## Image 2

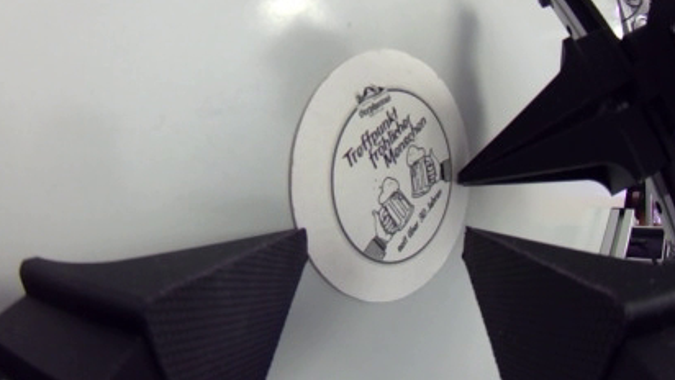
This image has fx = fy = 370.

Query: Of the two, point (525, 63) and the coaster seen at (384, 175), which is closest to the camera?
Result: the coaster seen at (384, 175)
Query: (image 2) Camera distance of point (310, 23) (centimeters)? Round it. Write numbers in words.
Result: twelve centimetres
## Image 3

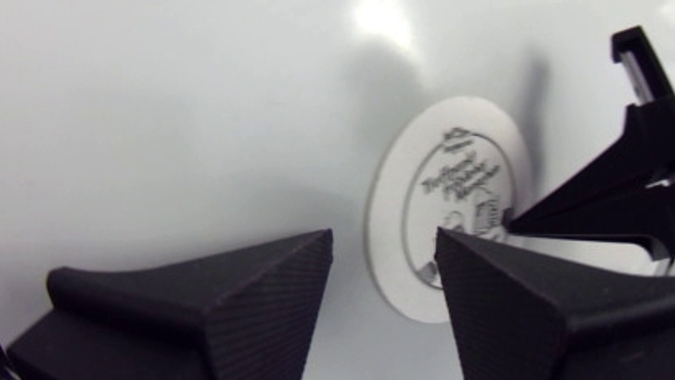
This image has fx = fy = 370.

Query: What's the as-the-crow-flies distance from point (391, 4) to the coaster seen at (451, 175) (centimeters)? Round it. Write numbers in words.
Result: seven centimetres
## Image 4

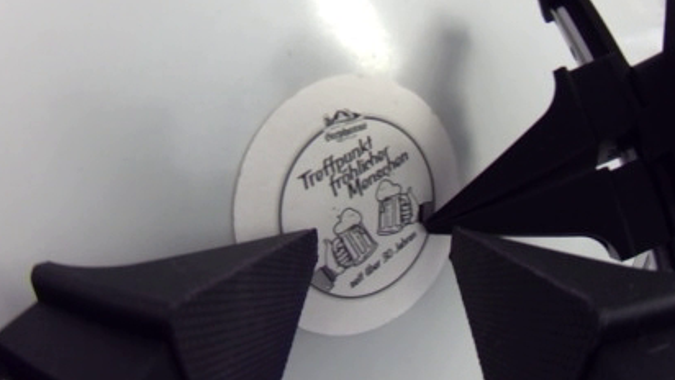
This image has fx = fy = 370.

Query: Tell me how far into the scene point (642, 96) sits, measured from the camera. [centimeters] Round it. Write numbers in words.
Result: ten centimetres
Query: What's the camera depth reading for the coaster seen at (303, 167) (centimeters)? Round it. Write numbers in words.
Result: thirteen centimetres
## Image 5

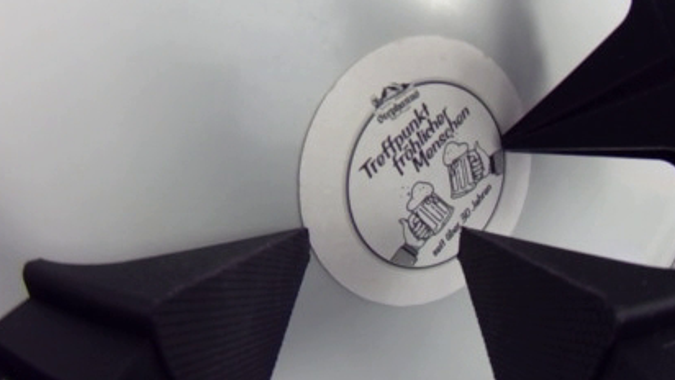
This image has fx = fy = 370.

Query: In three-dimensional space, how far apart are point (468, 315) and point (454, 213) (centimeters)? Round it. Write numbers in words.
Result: five centimetres
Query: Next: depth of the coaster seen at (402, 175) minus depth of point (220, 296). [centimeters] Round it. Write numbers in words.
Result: five centimetres
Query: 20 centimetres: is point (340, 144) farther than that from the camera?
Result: no
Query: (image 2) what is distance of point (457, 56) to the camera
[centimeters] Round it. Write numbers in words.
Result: seventeen centimetres
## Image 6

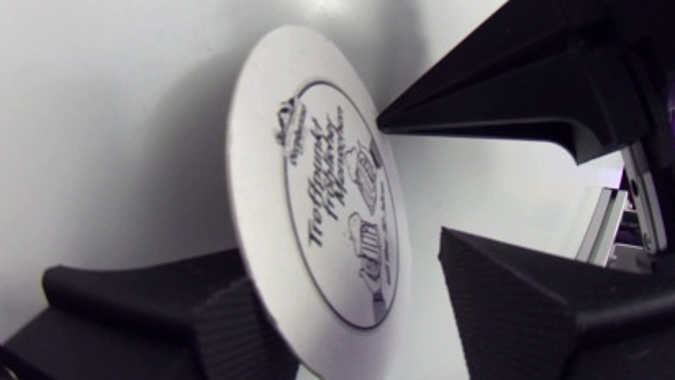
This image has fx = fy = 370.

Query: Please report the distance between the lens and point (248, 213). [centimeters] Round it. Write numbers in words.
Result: eight centimetres
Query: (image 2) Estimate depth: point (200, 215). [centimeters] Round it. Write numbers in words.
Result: ten centimetres
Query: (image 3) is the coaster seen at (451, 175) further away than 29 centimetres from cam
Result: no
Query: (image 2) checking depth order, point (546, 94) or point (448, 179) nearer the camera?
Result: point (546, 94)
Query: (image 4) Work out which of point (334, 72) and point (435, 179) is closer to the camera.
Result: point (334, 72)
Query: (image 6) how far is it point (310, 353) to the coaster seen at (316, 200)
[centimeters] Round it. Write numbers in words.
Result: four centimetres
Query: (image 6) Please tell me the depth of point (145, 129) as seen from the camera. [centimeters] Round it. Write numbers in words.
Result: nine centimetres
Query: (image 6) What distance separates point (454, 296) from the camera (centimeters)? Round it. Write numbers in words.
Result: thirteen centimetres
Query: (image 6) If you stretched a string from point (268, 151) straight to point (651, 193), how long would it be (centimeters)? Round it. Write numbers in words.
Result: twelve centimetres
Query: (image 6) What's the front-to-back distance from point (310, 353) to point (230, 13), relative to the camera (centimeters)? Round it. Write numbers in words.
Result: two centimetres
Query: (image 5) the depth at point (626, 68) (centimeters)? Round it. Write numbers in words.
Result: eight centimetres
